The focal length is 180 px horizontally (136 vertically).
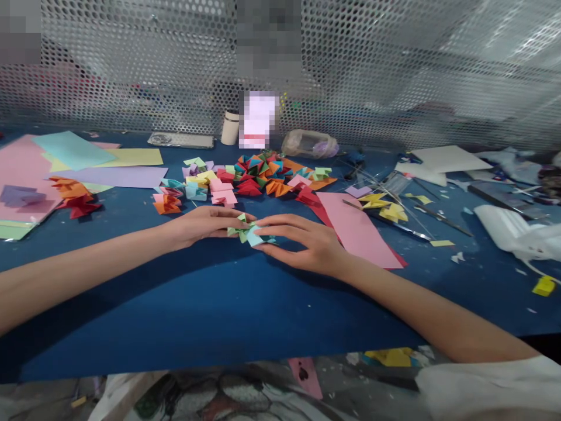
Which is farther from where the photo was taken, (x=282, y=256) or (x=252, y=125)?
(x=252, y=125)

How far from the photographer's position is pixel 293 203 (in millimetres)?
396

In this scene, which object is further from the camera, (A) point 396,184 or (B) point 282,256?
(A) point 396,184

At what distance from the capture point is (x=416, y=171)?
2.197ft

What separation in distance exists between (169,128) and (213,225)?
46.1 cm

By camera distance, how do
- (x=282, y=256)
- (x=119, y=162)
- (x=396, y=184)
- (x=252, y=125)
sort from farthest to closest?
(x=396, y=184)
(x=252, y=125)
(x=119, y=162)
(x=282, y=256)

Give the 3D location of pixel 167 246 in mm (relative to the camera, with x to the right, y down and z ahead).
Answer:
(-130, 57, 188)

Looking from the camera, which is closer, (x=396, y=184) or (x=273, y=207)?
(x=273, y=207)

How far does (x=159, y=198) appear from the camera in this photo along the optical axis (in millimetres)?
258

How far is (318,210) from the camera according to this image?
0.400 meters

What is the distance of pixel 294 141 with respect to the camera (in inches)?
18.93

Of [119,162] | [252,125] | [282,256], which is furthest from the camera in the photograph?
[252,125]

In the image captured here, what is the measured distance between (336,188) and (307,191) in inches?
4.23

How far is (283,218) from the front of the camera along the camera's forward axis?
0.229 metres

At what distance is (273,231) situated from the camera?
0.217 metres

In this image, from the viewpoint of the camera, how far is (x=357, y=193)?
0.460 metres

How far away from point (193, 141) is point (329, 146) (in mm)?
352

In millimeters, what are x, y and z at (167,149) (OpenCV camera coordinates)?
(-279, -207, 404)

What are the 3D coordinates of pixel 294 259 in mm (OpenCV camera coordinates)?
(15, 78, 231)

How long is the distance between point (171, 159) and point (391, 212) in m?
0.498

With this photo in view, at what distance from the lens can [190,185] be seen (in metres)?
0.302

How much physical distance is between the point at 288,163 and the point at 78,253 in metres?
0.486

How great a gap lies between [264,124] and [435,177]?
0.542 metres
